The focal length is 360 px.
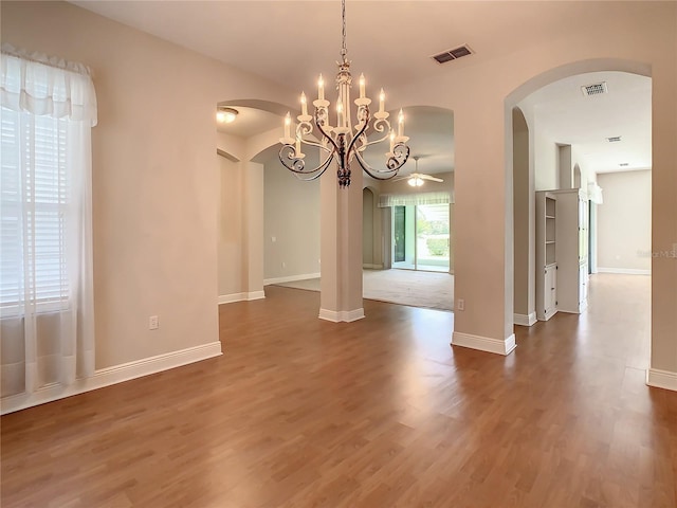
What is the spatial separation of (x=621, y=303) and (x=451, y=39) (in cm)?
565

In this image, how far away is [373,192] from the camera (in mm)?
12633

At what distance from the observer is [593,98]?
4.70 m

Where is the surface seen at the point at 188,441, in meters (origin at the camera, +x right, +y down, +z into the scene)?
(-0.87, 1.10, 2.13)

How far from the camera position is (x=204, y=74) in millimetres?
3549

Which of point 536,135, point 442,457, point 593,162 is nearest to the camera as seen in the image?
point 442,457

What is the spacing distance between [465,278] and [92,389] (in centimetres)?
358

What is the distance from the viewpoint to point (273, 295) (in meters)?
7.29

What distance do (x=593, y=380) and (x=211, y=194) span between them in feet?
12.4

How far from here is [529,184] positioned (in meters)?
4.80

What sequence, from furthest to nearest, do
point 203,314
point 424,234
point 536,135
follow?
point 424,234, point 536,135, point 203,314

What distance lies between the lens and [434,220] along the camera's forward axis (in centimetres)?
1198

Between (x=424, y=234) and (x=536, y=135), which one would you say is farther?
(x=424, y=234)

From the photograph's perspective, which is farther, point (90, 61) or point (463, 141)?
point (463, 141)

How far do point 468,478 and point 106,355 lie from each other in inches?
110

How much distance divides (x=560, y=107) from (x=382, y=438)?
5.02m

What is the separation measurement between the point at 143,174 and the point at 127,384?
1761mm

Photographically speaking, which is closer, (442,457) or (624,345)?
(442,457)

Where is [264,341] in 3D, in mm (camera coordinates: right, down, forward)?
(-841, 998, 4176)

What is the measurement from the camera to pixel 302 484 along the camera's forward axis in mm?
1769

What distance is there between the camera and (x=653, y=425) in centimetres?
230

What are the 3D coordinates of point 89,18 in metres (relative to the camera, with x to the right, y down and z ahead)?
(-1.95, -1.84, 2.85)

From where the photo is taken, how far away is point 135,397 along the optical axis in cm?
274
